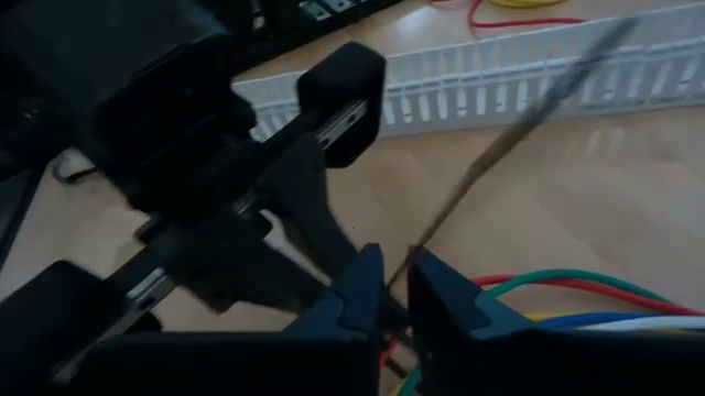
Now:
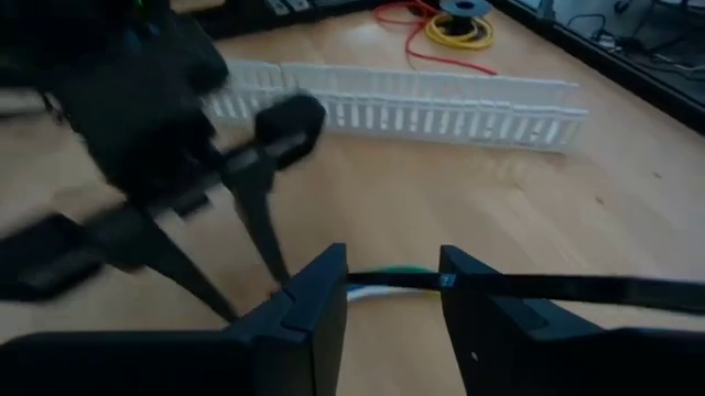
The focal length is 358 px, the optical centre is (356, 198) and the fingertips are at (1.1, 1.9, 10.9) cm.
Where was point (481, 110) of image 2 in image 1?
[599, 64]
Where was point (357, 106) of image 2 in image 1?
[425, 94]
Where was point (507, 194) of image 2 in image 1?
[658, 169]
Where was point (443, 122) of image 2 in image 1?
[542, 93]
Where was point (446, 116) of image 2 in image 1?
[546, 83]
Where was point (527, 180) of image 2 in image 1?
[684, 147]
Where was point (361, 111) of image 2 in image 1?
[432, 100]
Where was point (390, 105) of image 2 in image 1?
[467, 84]
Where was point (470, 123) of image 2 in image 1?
[582, 86]
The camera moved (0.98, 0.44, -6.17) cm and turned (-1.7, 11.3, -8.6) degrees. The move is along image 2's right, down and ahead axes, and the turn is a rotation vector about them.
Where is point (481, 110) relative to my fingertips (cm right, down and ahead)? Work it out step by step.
Same point in image 1: (599, 64)
Lens distortion: small
With the camera's turn undone = (599, 64) rotated by (1.7, -11.3, 8.6) degrees = (524, 96)
Parallax in x = 524 - 481 = 43 px
Pixels from centre = 524 - 356 = 168 px
Depth = (focal length * move right - pixels from centre * move ahead) / parallax = (358 * 0.98 - 168 * (-6.17)) / 43 = (350.84 - (-1036.56)) / 43 = 1387.4 / 43 = 32.3 cm
Right of the camera = (x - centre x) * depth / focal length = (481 - 356) * 32.3 / 358 = 11.3 cm
Down from the camera = (y - centre y) * depth / focal length = (110 - 198) * 32.3 / 358 = -7.9 cm
From the fingertips = (right, down, depth) - fingertips = (11.3, -7.9, 32.3) - (1.1, 1.9, 10.9) = (10.2, -9.8, 21.4) cm
Between the fingers? no
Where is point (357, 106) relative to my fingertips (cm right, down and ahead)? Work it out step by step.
Same point in image 1: (425, 94)
Lens distortion: small
With the camera's turn undone = (425, 94) rotated by (1.7, -11.3, 8.6) degrees = (369, 91)
Parallax in y = 91 - 106 = -15 px
Pixels from centre = 91 - 198 = -107 px
Depth = (focal length * move down - pixels from centre * move ahead) / parallax = (358 * 0.44 - (-107) * (-6.17)) / (-15) = (157.52 - 660.19) / (-15) = -502.67 / (-15) = 33.5 cm
Right of the camera = (x - centre x) * depth / focal length = (357 - 356) * 33.5 / 358 = 0.1 cm
Down from the camera = (y - centre y) * depth / focal length = (106 - 198) * 33.5 / 358 = -8.6 cm
From the fingertips = (right, down, depth) - fingertips = (0.1, -8.6, 33.5) - (1.1, 1.9, 10.9) = (-1.0, -10.5, 22.6) cm
Between the fingers? no
